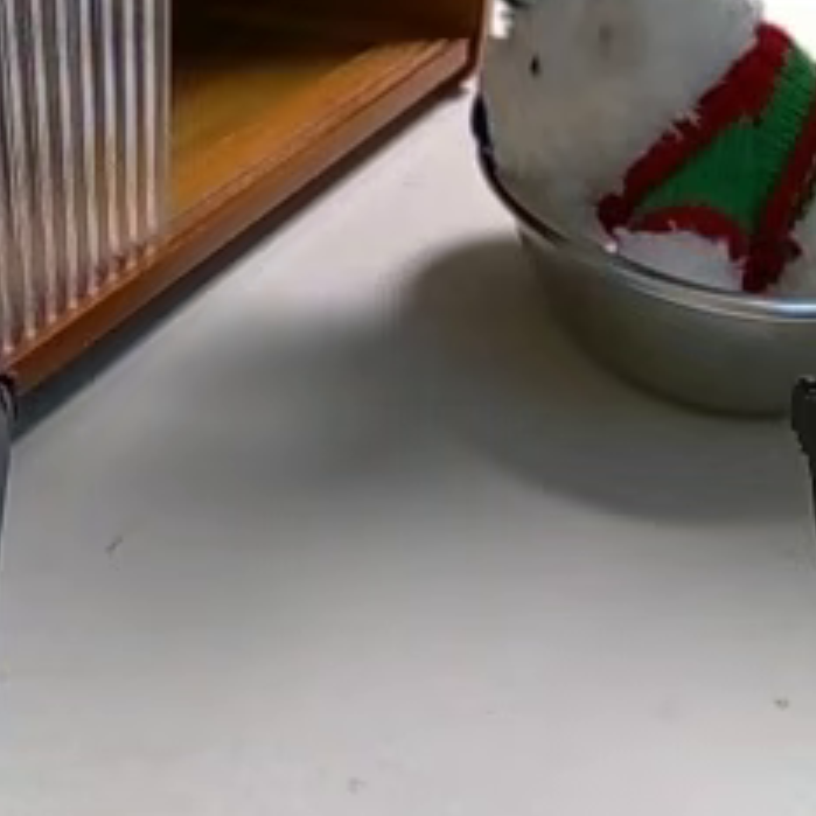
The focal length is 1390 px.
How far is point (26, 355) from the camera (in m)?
0.291
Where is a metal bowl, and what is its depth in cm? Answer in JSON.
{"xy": [719, 348], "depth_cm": 29.6}
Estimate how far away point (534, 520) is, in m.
0.272
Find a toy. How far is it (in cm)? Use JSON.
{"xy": [663, 120], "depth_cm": 30.8}
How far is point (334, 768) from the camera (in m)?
0.213
